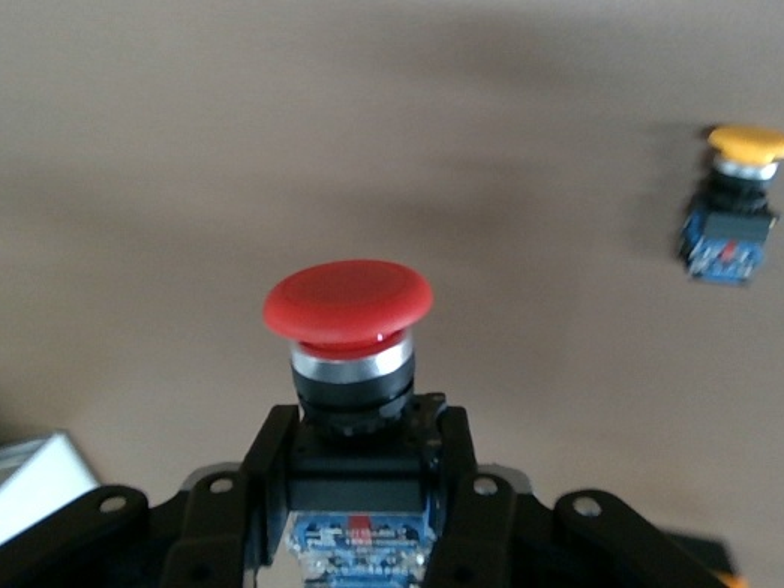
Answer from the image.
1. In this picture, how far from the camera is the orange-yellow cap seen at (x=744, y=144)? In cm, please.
28.2
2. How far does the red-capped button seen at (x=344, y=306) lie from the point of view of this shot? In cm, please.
12.8
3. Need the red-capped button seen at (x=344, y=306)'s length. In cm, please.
3.7
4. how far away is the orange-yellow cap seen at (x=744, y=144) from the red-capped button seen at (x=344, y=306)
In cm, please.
24.3
